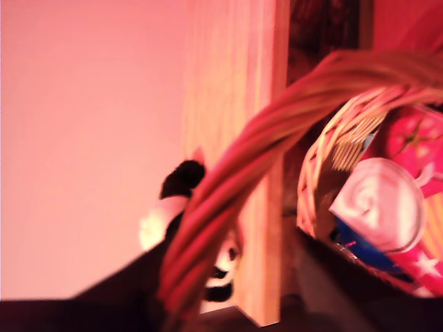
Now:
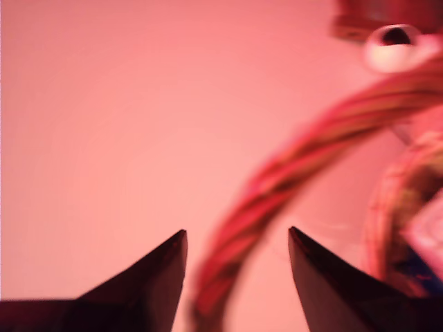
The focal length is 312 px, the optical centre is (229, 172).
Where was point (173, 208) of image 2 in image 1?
[31, 70]
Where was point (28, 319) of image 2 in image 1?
on the gripper
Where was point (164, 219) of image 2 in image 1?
[24, 78]
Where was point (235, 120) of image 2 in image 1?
out of view
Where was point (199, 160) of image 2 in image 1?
[50, 32]
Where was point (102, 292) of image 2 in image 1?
on the gripper
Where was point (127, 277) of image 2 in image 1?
on the gripper
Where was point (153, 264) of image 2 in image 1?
on the gripper
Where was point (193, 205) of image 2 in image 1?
[49, 67]
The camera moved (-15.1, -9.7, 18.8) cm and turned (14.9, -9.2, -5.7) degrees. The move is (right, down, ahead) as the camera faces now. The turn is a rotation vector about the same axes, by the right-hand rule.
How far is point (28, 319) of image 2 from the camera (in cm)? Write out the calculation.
Match in image 1: it moves with the camera, so can't triangulate
Depth by eye ≈ 5.5 cm
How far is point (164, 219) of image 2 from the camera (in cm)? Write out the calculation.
Match in image 1: (24, 78)
Lens distortion: small
With the camera's turn undone = (24, 78) rotated by (-14.9, 9.2, 5.7) degrees = (102, 151)
Shift in y = 151 - 219 = -68 px
Pixels from centre = 151 - 172 = -21 px
Depth = (focal length × move down - pixels from centre × move ahead) / shift = (312 × (-9.7) - (-21) × 18.8) / (-68) = (-3026.4 - (-394.8)) / (-68) = -2631.6 / (-68) = 38.7 cm
